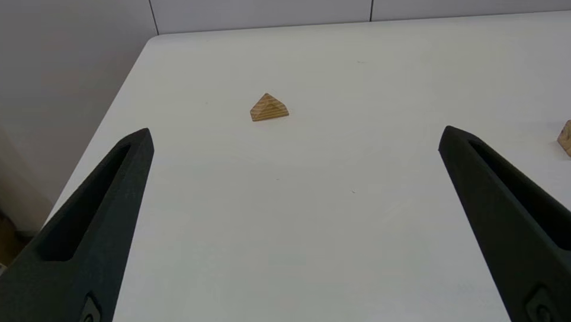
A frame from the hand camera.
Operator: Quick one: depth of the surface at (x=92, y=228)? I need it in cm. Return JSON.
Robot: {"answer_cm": 8.1}
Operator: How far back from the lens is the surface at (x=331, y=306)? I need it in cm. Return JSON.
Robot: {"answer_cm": 30.7}
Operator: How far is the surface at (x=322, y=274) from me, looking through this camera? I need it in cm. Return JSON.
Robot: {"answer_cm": 32.8}
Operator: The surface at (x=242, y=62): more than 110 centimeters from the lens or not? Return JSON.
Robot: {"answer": false}
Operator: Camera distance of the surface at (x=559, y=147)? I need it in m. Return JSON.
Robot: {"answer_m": 0.439}
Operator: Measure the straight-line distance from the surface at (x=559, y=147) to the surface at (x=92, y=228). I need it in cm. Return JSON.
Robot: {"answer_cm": 50.2}
